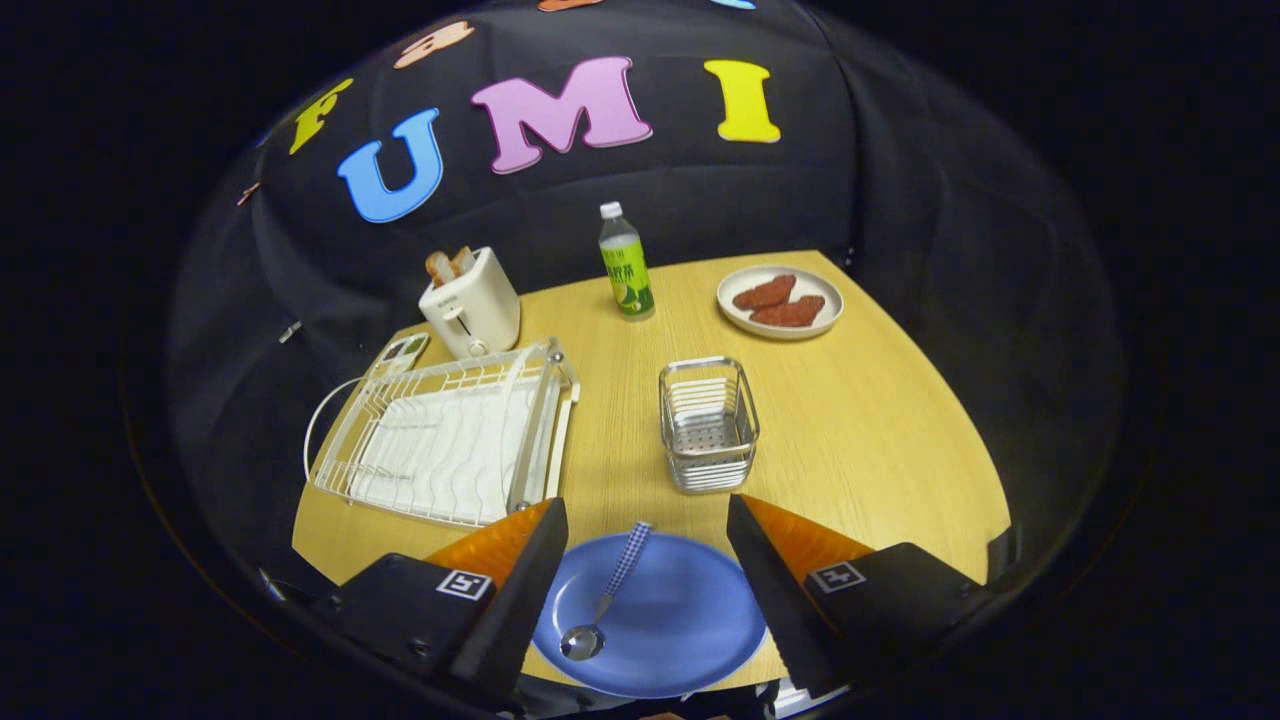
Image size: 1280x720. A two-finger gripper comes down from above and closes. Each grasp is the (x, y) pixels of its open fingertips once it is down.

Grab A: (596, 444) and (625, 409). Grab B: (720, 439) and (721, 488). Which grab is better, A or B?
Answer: B

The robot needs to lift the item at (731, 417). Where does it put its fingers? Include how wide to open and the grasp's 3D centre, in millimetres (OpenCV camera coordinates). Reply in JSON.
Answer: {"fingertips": [[656, 405], [756, 404]], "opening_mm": 89, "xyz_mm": [50, 32, 281]}

